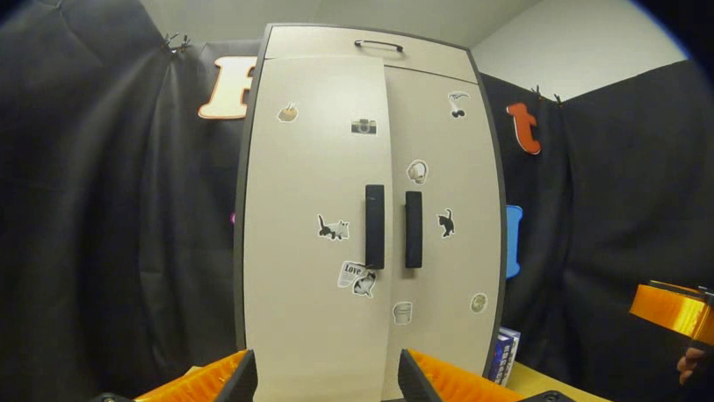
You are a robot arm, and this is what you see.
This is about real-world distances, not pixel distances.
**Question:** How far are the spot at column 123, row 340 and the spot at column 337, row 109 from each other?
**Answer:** My estimate is 78.1 centimeters.

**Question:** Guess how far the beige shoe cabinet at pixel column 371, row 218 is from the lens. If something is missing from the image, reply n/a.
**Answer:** About 40.4 centimeters from the camera.

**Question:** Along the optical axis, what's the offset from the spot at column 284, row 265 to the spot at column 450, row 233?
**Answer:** Around 7.3 centimeters deeper.

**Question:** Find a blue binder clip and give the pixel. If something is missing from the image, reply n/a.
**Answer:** n/a

